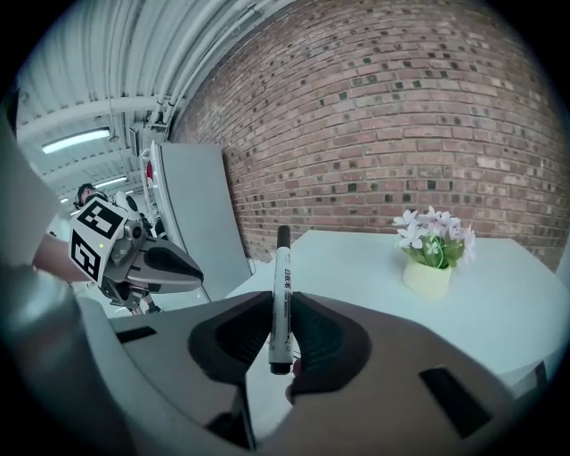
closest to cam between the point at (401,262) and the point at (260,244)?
The point at (401,262).
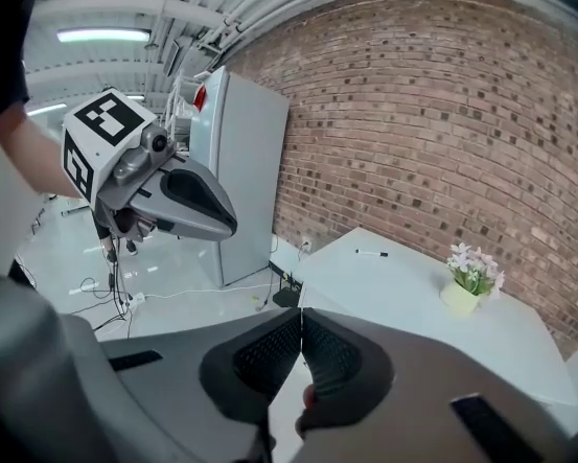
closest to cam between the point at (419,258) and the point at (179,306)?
The point at (419,258).
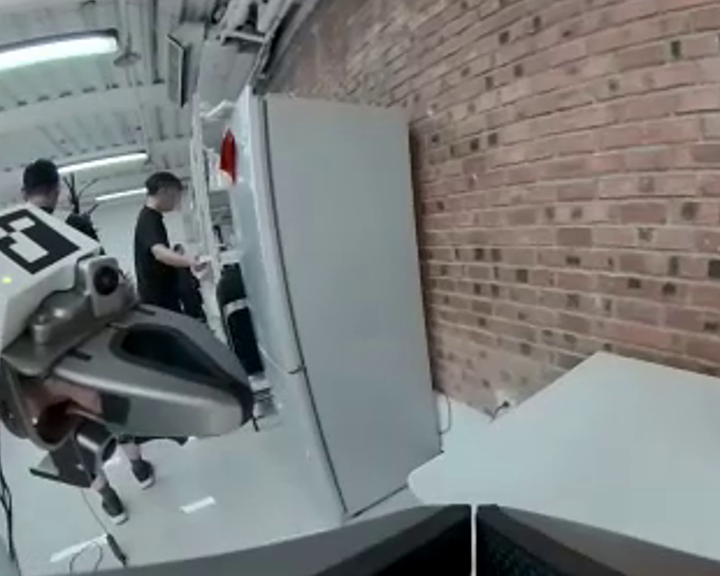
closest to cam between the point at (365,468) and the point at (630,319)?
The point at (630,319).
